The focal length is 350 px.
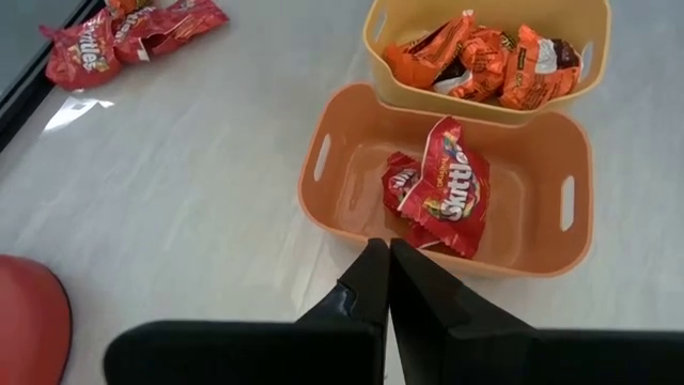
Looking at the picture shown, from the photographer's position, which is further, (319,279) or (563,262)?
(319,279)

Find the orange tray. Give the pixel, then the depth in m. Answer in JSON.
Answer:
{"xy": [524, 203], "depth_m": 0.238}

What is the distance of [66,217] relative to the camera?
0.894ft

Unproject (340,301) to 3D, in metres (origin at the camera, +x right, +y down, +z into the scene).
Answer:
(-0.001, 0.020, 0.066)

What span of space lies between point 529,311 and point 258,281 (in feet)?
0.581

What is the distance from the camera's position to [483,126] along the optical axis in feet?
0.741

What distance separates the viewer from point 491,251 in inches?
8.95

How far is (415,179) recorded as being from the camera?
218 mm

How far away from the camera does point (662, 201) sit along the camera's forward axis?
23.3 centimetres

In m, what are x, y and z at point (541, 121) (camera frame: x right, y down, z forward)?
(0.120, -0.046, 0.210)

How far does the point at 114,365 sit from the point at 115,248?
268 millimetres

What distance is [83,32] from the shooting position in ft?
1.036

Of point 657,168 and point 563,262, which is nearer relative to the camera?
point 563,262

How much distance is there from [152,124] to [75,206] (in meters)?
0.090

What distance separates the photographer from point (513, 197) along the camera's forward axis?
241 millimetres

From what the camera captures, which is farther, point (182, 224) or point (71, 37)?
point (71, 37)

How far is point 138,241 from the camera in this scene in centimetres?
25.9

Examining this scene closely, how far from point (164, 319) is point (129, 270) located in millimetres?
48
